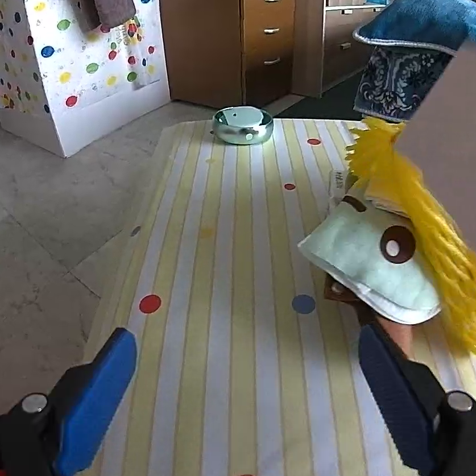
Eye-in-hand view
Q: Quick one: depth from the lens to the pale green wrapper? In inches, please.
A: 7.1
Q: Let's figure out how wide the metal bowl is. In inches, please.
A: 2.6
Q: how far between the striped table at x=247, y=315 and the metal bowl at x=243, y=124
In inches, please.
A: 9.0
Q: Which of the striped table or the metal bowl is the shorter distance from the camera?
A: striped table
